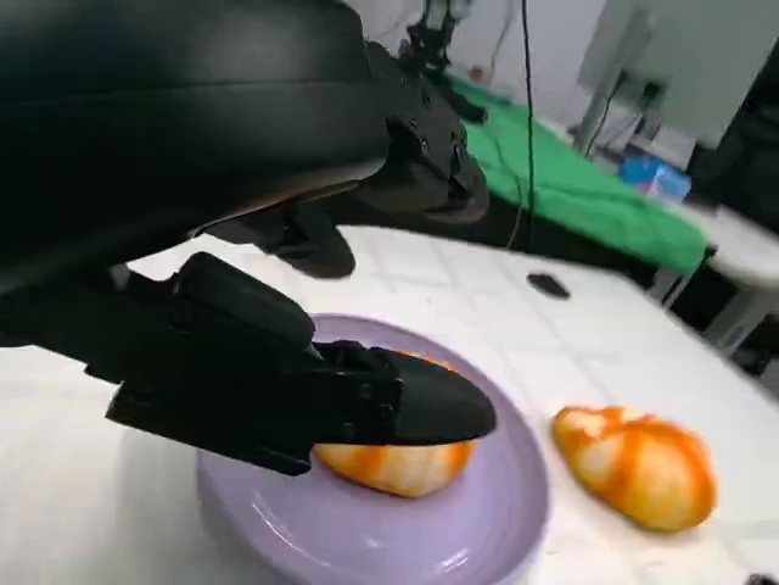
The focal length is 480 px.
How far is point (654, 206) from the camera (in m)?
0.698
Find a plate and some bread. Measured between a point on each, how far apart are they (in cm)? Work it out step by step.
Plate: pixel (486, 524), depth ≈ 25.6 cm
Bread: pixel (397, 466), depth ≈ 24.3 cm
Difference across the image ≈ 6.0 cm
Depth difference = 25.6 − 24.3 = 1.3 cm
Straight-line distance = √(difference across the image² + depth difference²) = √(6.0² + 1.3²) = 6.1 cm
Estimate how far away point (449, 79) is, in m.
1.021
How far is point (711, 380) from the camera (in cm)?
50.8
